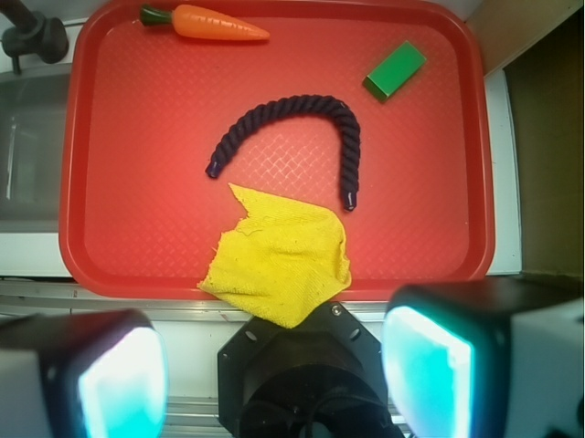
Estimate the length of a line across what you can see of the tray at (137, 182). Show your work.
Actual size ≈ 40.7 cm
Edge pixels: (64, 150), (489, 150)
Apparent size = 489 - 64 = 425 px
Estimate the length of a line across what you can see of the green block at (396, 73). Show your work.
Actual size ≈ 3.0 cm
Edge pixels: (383, 60), (405, 82)
Apparent size = √((405 - 383)² + (82 - 60)²) = 31 px
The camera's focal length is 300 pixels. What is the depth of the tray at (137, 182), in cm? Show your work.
Depth = focal length × actual size / apparent size = 300 × 40.7 / 425 = 28.7 cm
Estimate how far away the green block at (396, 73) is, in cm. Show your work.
Depth = focal length × actual size / apparent size = 300 × 3.0 / 31 = 29.0 cm
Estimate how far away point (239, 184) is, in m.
0.285
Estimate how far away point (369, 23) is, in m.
0.300
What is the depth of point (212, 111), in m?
0.289
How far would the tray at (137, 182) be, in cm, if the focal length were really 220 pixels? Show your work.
Depth = focal length × actual size / apparent size = 220 × 40.7 / 425 = 21.1 cm
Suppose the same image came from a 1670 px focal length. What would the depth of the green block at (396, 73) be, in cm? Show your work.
Depth = focal length × actual size / apparent size = 1670 × 3.0 / 31 = 161.6 cm
